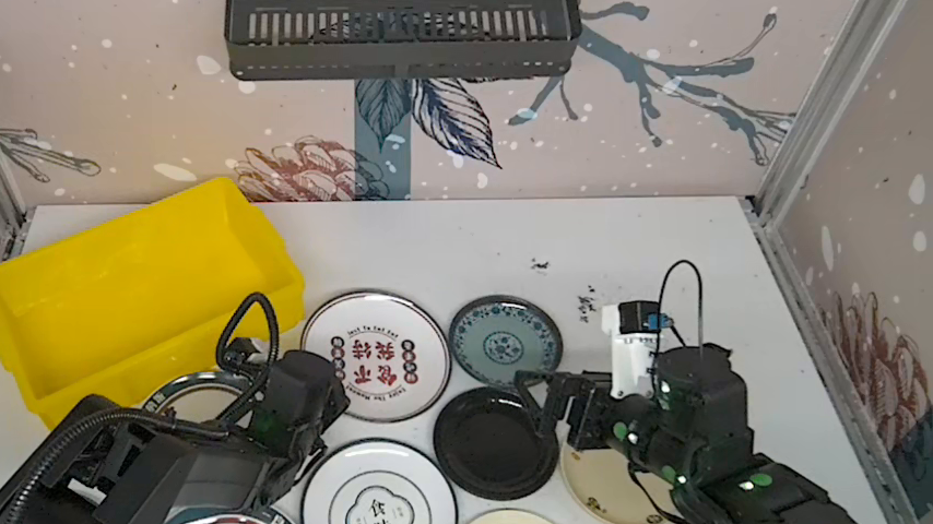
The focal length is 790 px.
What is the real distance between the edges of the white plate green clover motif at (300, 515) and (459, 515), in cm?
18.1
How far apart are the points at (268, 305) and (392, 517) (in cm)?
29.8
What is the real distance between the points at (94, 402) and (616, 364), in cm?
47.4
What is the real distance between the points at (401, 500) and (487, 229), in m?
0.483
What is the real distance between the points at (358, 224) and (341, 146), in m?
0.123
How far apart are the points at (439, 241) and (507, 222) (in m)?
0.110
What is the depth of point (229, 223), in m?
1.194
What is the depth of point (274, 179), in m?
1.259
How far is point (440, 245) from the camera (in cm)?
123.6
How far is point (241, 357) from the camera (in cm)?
89.1
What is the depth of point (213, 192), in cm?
115.6
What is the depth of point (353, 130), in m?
1.197
